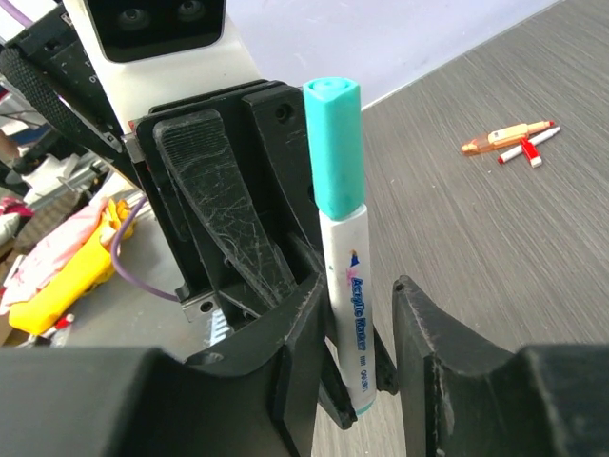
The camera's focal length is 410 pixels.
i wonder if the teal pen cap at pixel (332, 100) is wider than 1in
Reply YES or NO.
NO.

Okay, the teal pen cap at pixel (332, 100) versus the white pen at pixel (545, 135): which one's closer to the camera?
teal pen cap

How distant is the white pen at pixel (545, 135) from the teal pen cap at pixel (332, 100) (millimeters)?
484

